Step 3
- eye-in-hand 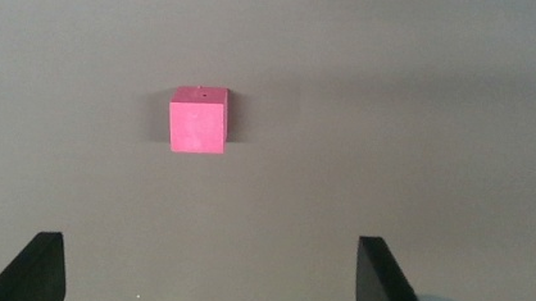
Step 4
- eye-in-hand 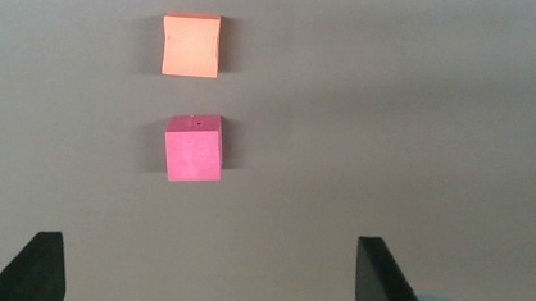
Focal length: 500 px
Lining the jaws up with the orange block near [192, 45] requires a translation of 0.044 m left and 0.063 m up.
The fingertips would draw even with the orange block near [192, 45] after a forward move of 0.387 m.
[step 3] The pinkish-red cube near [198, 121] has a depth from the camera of 0.550 m.
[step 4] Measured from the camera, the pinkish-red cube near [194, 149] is 0.557 m away.
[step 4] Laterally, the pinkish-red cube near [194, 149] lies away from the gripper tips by 0.044 m left.
